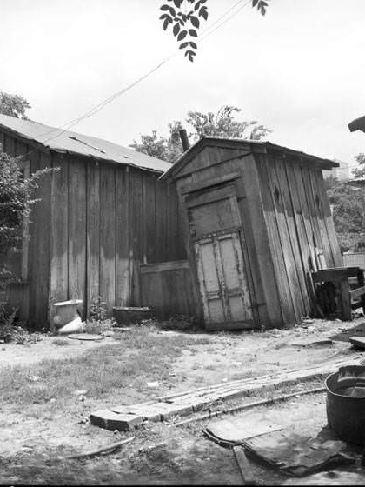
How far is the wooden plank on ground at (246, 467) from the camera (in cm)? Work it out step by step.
Edge pixels: (234, 445), (251, 484)
Physical size ~ 28.1 cm
Size in the image = sqrt((251 - 234)**2 + (484 - 445)**2) = 43 px
Focal length ~ 510 px
Depth = focal length * physical size / size in the image = 510 * 28.1 / 43 = 333.3 cm
